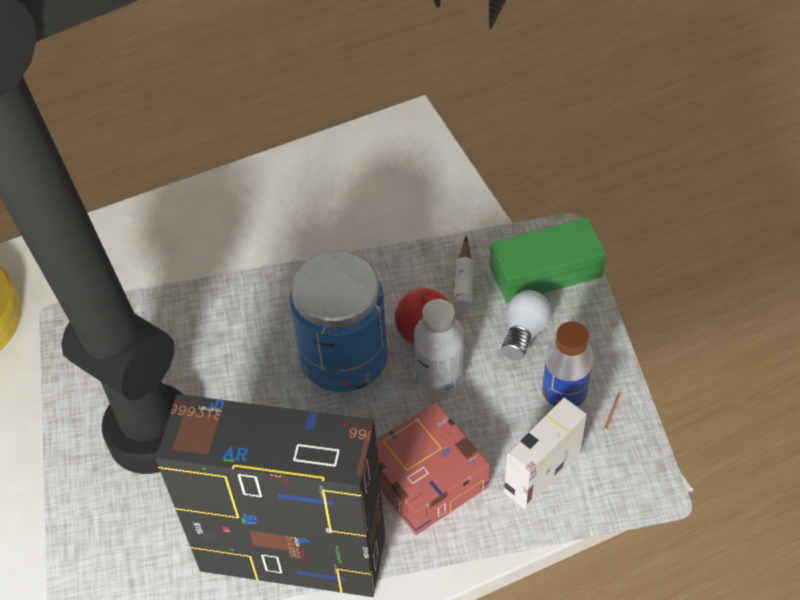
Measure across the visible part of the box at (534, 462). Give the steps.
True size ~ 10.8 cm
Edge pixels: (505, 493), (583, 412)
Size in the image = sqrt((583 - 505)**2 + (493 - 412)**2) = 112 px
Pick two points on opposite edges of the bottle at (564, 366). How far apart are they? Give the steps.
True size ~ 4.2 cm
Edge pixels: (545, 364), (590, 369)
Size in the image = sqrt((590 - 545)**2 + (369 - 364)**2) = 45 px
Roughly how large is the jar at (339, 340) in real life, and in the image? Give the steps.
True size ~ 14.5 cm
Edge pixels: (333, 251), (343, 391)
Size in the image = sqrt((343 - 333)**2 + (391 - 251)**2) = 140 px
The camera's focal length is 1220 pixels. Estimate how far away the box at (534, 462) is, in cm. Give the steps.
Distance from the camera = focal length * true size / size in the image = 1220 * 10.8 / 112 = 117.6 cm
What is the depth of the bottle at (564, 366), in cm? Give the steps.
Distance from the camera = focal length * true size / size in the image = 1220 * 4.2 / 45 = 113.9 cm
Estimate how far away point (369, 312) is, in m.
1.145
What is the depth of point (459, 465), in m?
1.122
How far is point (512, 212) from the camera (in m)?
2.159
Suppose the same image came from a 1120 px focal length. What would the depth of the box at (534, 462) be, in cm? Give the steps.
Distance from the camera = focal length * true size / size in the image = 1120 * 10.8 / 112 = 108.0 cm
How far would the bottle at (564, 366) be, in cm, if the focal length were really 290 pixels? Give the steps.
Distance from the camera = focal length * true size / size in the image = 290 * 4.2 / 45 = 27.1 cm
